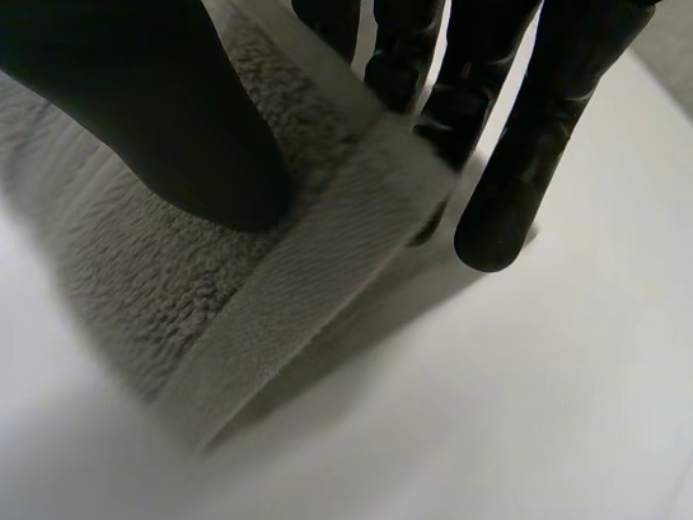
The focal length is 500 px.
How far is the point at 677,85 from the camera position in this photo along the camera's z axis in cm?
59.3

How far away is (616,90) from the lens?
531 millimetres

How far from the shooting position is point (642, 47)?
1.980 ft

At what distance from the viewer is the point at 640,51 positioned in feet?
1.988

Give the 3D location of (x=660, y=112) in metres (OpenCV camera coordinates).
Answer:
(0.347, -0.163, 0.556)

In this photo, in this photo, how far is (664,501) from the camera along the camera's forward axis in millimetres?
286

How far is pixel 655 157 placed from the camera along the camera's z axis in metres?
0.501

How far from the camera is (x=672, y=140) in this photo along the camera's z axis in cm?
53.6

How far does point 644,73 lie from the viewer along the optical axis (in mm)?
585

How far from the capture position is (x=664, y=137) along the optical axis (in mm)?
531
